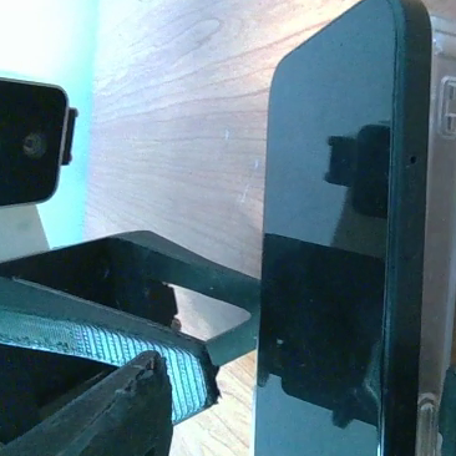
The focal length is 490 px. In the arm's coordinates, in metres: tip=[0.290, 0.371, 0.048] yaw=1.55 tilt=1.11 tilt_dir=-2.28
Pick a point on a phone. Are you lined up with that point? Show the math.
Phone: pixel (369, 101)
Spot straight below the gripper: (347, 368)
Error right in the image ≈ 0.012 m
Error up in the image ≈ 0.053 m
Image right, in the arm's axes = (cos(yaw), sin(yaw)) = (cos(1.55), sin(1.55)) = (0.021, 1.000)
Image up, in the arm's axes = (-sin(yaw), cos(yaw)) = (-1.000, 0.021)
Move = error right · image right + error up · image up = 0.012 · (0.021, 1.000) + 0.053 · (-1.000, 0.021) = (-0.053, 0.013) m
Target = tip + move = (0.290, 0.371) + (-0.053, 0.013) = (0.237, 0.384) m
Length of the move = √((-0.053)² + 0.013²) = 0.055 m
Lined up (within 0.02 m)? 0.055 ≥ 0.02, so no
